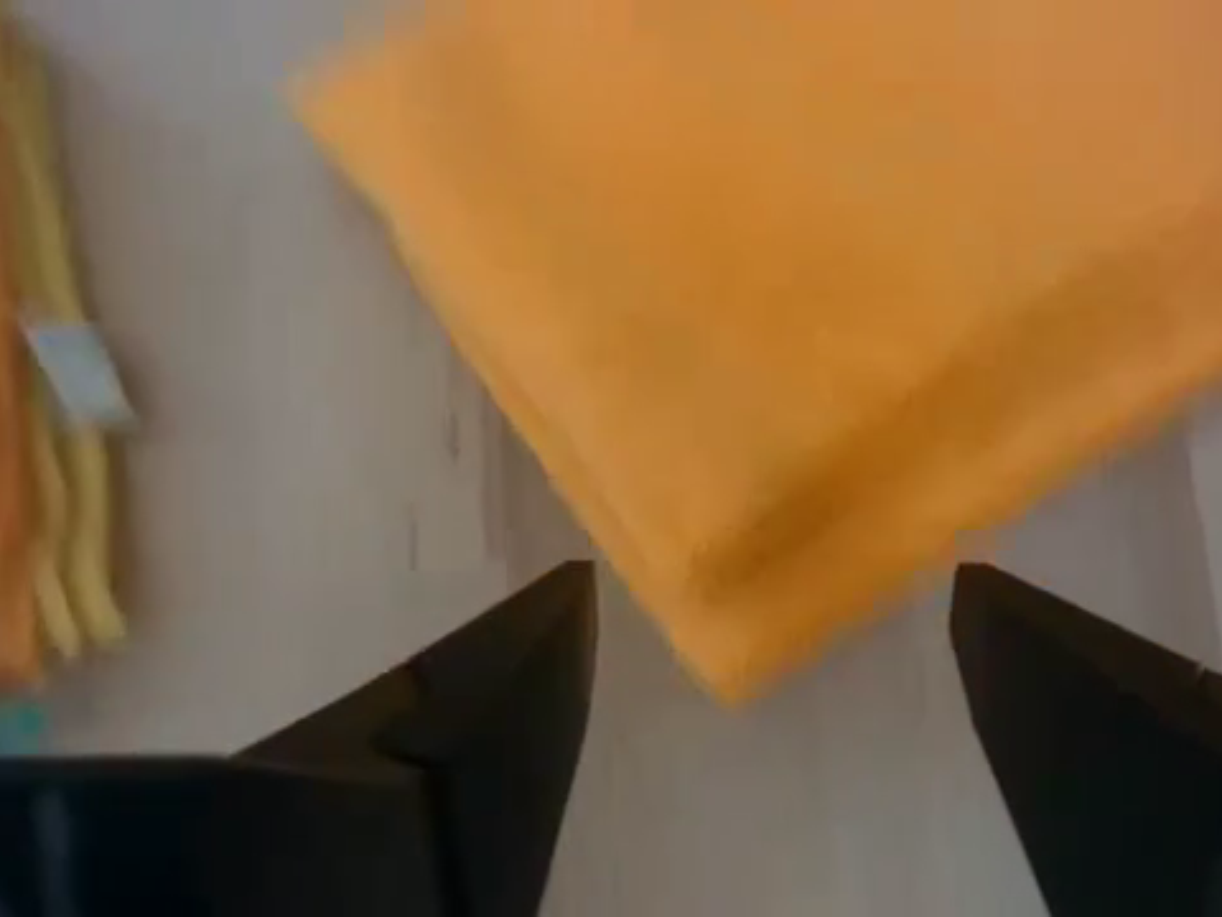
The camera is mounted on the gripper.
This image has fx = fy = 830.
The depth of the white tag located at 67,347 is 16.3 centimetres.
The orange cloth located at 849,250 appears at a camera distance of 15.3 centimetres.
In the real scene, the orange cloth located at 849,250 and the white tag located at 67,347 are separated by 15.5 centimetres, point to point.
